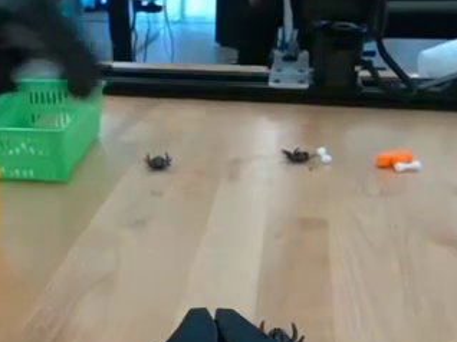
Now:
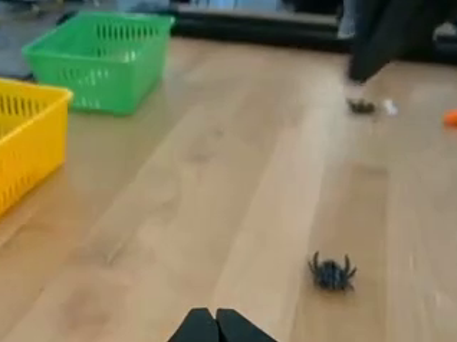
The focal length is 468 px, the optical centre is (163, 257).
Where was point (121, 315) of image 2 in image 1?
out of view
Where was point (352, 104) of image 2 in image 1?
[288, 153]
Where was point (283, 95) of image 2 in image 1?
[220, 149]
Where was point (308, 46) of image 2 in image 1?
[241, 97]
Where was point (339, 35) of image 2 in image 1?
[270, 84]
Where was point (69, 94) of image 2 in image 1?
out of view
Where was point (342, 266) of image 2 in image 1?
[290, 334]
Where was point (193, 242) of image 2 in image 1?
[134, 319]
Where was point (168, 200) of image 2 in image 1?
[108, 273]
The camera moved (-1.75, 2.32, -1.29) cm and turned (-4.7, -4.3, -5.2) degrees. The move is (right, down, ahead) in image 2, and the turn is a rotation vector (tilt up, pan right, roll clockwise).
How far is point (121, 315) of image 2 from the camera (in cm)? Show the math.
Match in image 1: out of view, so can't triangulate
Estimated depth ≈ 25.4 cm
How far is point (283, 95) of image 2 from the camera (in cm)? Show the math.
Match in image 1: (220, 149)
Lens distortion: small
Without the rotation = (220, 149) rotated by (4.7, 4.3, 5.2) degrees = (269, 114)
Disparity in y = 114 - 95 = 19 px
Pixels from centre = 114 - 257 = -143 px
Depth = (focal length * move down - pixels from centre * move ahead) / disparity = (468 * 2.32 - (-143) * (-1.29)) / 19 = (1085.76 - 184.47) / 19 = 901.29 / 19 = 47.4 cm
